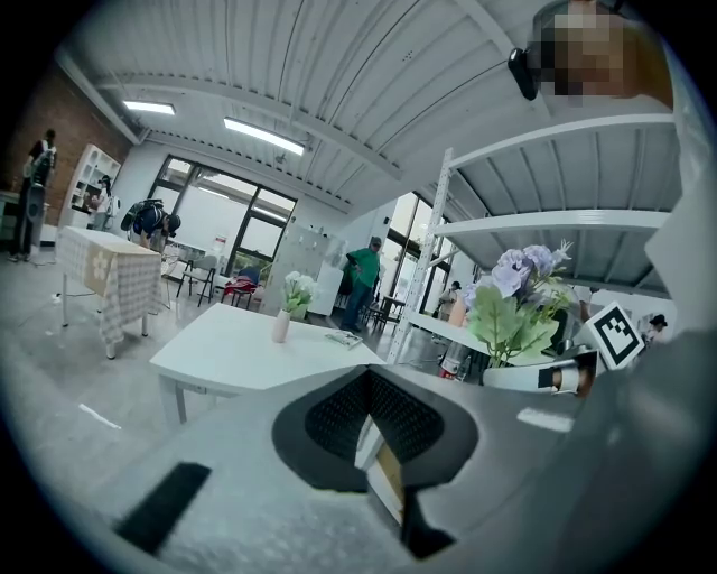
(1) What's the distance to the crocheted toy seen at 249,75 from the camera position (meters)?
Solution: not in view
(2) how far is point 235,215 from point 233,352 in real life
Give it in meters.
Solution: 3.91
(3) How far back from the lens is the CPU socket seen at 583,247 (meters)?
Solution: no CPU socket visible
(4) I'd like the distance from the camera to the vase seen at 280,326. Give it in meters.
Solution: 0.60
